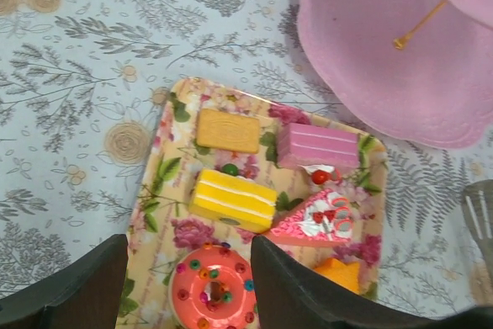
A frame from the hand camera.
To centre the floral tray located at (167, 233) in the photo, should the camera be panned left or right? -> Left.
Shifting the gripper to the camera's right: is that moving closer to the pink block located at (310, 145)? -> Yes.
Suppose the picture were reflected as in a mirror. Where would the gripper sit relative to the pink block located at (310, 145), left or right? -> Right.
